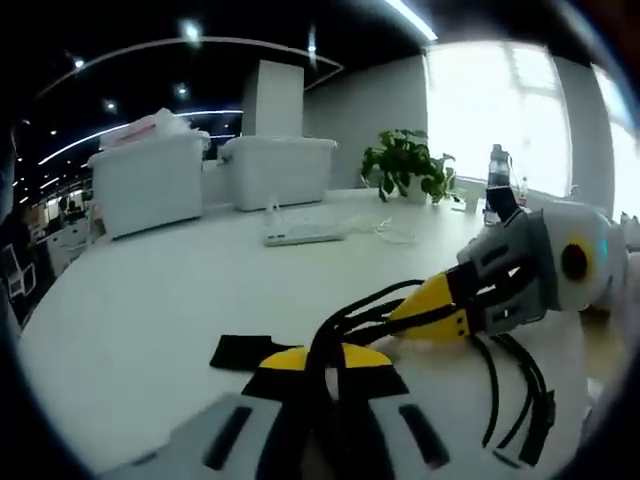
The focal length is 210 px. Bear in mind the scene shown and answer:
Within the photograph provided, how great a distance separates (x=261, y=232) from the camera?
17.14 inches

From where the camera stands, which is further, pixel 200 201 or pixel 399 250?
pixel 200 201

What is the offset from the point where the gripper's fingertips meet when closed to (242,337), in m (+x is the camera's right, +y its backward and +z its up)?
(-0.066, -0.024, -0.025)

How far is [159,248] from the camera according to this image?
350 mm

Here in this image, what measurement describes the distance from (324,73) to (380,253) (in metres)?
4.079

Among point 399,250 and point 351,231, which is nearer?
point 399,250

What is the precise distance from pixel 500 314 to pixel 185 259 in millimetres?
414

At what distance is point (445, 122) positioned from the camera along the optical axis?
190.2 centimetres

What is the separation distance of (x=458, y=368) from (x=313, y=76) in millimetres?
4411

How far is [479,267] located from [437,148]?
2.600 meters

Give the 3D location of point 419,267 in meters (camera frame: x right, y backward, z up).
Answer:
(0.129, -0.274, -0.033)

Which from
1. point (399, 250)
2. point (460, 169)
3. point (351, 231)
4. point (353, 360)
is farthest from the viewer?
point (460, 169)

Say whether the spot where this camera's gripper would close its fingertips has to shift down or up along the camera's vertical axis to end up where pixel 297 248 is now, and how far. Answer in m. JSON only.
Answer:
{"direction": "up", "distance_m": 0.043}

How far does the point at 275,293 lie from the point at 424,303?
0.156m

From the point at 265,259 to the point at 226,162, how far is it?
0.539 m

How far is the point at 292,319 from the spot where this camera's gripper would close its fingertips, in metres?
0.066

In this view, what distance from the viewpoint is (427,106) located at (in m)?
1.977

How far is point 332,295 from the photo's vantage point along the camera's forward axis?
8.61 inches

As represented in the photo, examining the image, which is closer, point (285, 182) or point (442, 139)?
point (285, 182)

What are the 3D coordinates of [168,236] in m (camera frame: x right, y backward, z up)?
(-0.409, -0.431, 0.019)

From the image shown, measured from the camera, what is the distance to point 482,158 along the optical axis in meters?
1.687

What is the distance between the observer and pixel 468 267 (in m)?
0.117

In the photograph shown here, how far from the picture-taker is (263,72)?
2.136m

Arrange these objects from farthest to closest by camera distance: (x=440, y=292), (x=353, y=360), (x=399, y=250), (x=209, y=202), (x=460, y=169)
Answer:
(x=460, y=169) > (x=209, y=202) > (x=399, y=250) > (x=440, y=292) > (x=353, y=360)

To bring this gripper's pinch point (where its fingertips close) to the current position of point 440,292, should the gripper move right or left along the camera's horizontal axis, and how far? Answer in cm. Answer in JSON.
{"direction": "right", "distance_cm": 7.6}

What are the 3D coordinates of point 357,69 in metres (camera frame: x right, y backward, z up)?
(0.509, -2.603, 2.912)

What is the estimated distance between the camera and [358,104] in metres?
2.819
